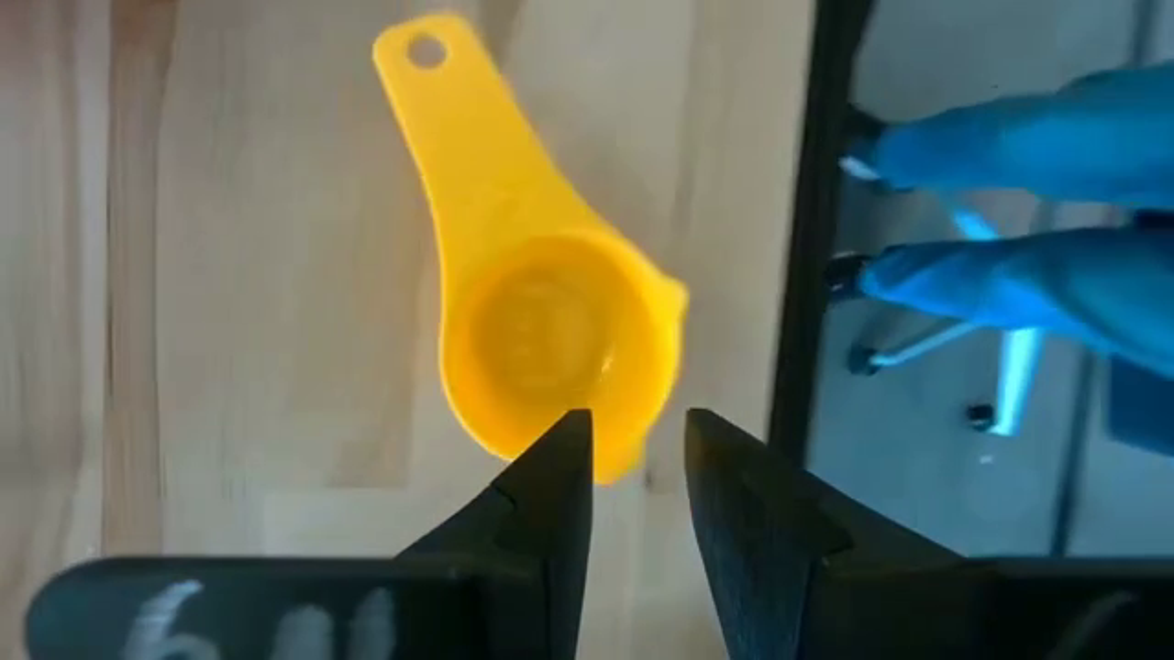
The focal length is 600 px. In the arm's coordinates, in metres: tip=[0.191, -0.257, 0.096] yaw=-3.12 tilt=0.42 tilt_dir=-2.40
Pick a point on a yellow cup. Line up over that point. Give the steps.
Yellow cup: at (560, 305)
Spot straight below the gripper: (544, 379)
Gap right in the image ≈ 0.006 m
Gap up in the image ≈ 0.023 m
Image right, in the arm's axes = (cos(yaw), sin(yaw)) = (cos(-3.12), sin(-3.12)) = (-1.000, -0.022)
Image up, in the arm's axes = (-sin(yaw), cos(yaw)) = (0.022, -1.000)
Move = gap right × image right + gap up × image up = 0.006 × (-1.000, -0.022) + 0.023 × (0.022, -1.000) = (-0.005, -0.023) m
New position = tip + move = (0.191, -0.257) + (-0.005, -0.023) = (0.186, -0.280) m
Length of the move = √((-0.005)² + (-0.023)²) = 0.024 m
Lined up to begin with (within 0.02 m)? 0.024 ≥ 0.02, so no
